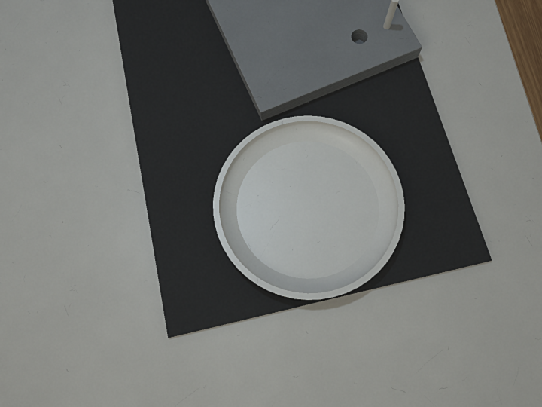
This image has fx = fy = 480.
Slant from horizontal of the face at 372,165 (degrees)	32 deg
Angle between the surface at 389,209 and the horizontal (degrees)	37 deg
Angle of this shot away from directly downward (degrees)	16 deg
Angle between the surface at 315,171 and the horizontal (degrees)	0 deg
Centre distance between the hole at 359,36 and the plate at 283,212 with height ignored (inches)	5 inches
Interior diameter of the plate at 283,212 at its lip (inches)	5 inches
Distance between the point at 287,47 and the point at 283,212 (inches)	5 inches
